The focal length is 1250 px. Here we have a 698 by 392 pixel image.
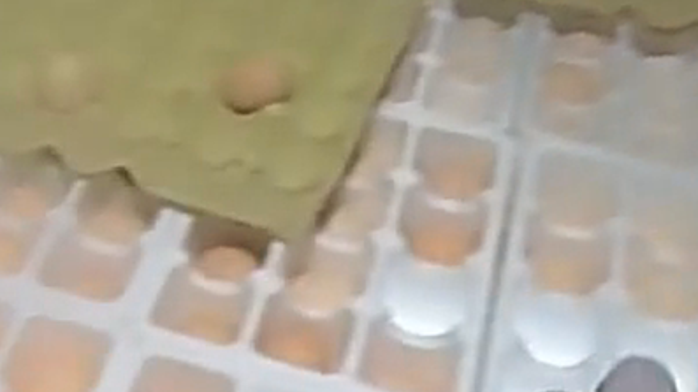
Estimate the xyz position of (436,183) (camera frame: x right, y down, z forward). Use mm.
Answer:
(53, -8, 791)

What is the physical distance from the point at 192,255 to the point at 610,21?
15.05 inches

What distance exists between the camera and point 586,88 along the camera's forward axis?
88.7 centimetres

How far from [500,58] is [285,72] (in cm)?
18.2

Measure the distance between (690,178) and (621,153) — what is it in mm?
43

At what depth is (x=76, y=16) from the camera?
811 mm

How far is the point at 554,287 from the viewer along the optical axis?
0.745 meters

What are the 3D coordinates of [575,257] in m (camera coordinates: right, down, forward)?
(0.130, 0.035, 0.761)

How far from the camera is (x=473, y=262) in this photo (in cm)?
75.0

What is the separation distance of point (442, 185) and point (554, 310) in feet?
0.351

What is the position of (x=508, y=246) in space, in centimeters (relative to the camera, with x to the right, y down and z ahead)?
(9.2, 2.9, 76.1)

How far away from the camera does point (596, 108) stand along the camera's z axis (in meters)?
0.868

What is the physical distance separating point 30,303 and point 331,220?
198 mm

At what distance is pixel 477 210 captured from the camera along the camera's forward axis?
2.552ft

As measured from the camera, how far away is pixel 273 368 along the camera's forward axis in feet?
2.141

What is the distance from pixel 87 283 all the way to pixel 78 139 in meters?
0.101

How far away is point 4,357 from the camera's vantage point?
25.75 inches

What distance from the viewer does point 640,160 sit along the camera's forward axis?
83.0 cm
